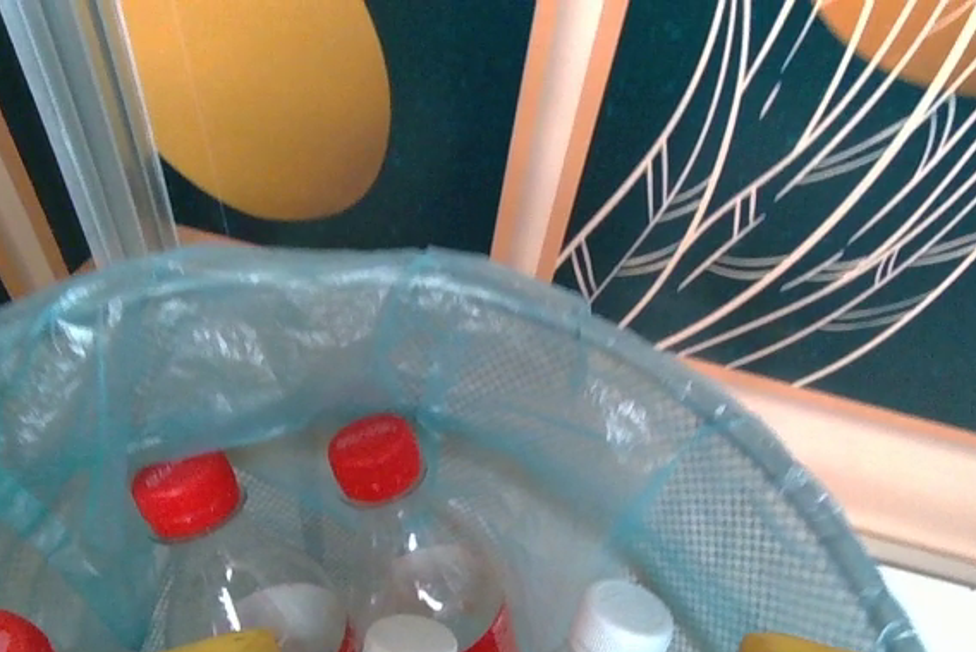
**which way does the crinkly translucent blue plastic bag at (591, 455) need to move to get to the red bottle cap at (373, 455)? left or right? Format: JSON**
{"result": "left"}

**Does the width of the red bottle cap at (373, 455) exceed 1.2 cm? Format: JSON**
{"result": true}

